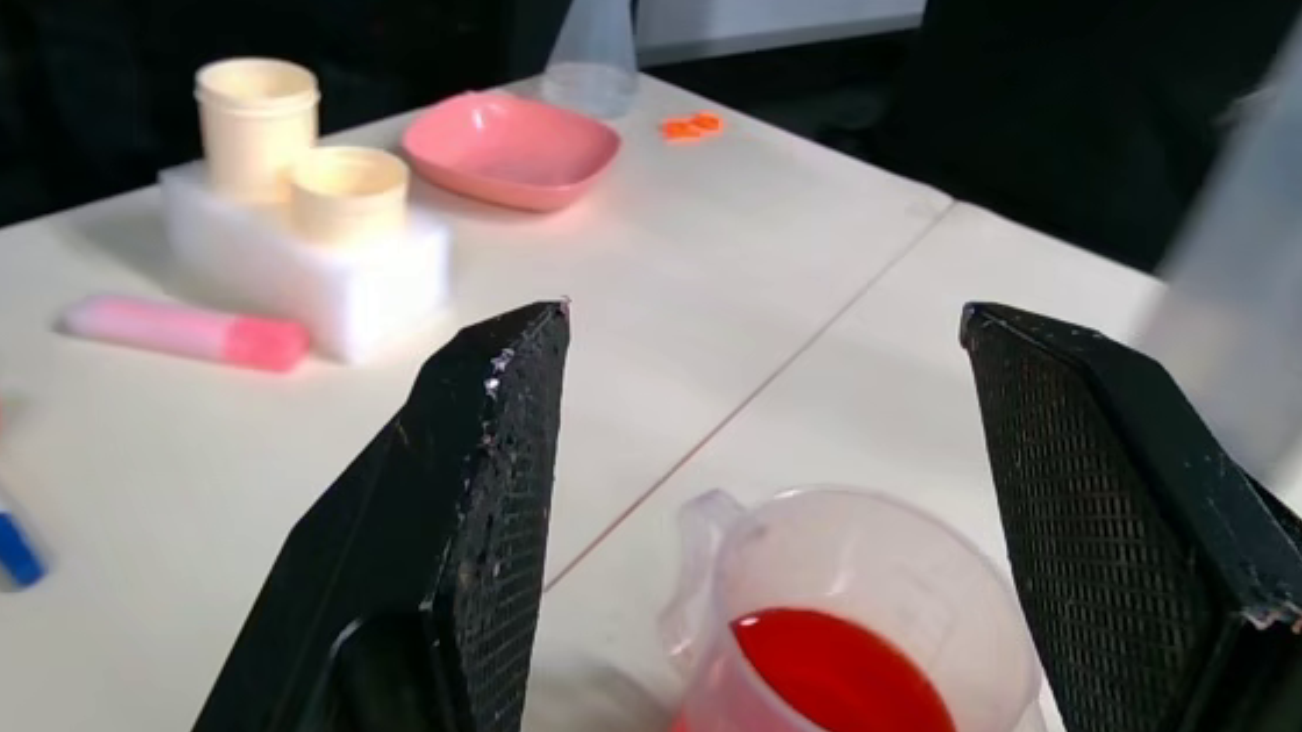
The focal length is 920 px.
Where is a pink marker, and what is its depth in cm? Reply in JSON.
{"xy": [182, 333], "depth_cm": 44.4}
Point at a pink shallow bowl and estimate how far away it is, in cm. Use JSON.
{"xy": [505, 149], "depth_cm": 69.2}
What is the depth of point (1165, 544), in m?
0.063
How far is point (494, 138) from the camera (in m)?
0.694
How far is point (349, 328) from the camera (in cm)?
45.6
